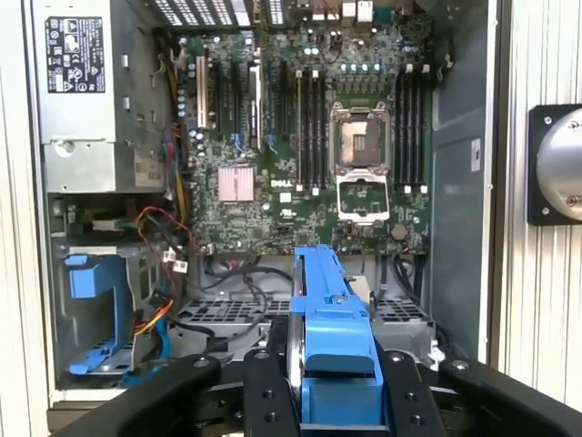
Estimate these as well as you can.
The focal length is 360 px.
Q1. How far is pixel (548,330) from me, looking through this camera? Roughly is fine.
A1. Its depth is about 20 inches.

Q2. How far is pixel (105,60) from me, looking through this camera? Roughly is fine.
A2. Its depth is about 12 inches.

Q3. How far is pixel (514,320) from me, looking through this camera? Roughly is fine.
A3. Its depth is about 20 inches.

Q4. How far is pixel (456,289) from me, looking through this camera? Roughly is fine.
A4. Its depth is about 15 inches.

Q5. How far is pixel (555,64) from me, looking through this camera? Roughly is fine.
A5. Its depth is about 19 inches.

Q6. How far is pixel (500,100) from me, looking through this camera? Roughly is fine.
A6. Its depth is about 13 inches.

